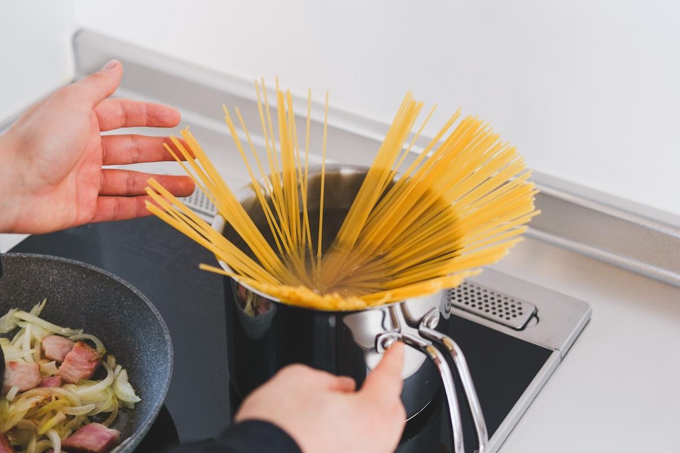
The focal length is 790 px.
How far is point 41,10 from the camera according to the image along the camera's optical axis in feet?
3.90

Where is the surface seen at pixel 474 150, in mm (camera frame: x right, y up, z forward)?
(134, 75, 785)

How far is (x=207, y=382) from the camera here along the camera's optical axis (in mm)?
859

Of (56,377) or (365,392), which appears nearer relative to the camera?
(365,392)

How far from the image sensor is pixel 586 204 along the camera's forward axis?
100 cm

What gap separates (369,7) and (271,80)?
0.21m

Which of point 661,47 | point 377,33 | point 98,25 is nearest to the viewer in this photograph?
point 661,47

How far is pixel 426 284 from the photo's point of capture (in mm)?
627

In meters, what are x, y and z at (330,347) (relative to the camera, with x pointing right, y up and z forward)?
(-0.01, -0.11, 0.69)

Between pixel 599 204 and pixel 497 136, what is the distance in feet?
0.93

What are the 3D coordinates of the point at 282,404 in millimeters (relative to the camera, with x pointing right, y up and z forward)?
(-43, -133, 586)

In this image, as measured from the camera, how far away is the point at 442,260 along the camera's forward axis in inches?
28.7

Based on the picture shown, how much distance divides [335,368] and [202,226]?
18 centimetres

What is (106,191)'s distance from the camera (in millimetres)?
939

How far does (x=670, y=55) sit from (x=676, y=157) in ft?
0.41

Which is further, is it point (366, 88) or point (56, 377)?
point (366, 88)

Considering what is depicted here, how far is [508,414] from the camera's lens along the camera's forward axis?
82cm

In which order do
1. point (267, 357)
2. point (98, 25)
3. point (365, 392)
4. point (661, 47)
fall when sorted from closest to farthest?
point (365, 392) < point (267, 357) < point (661, 47) < point (98, 25)

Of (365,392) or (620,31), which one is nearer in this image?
(365,392)

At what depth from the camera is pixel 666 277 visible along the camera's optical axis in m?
0.99

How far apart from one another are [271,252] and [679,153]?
50 cm

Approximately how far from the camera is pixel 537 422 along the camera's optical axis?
2.72ft

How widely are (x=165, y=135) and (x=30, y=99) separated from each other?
0.71 ft
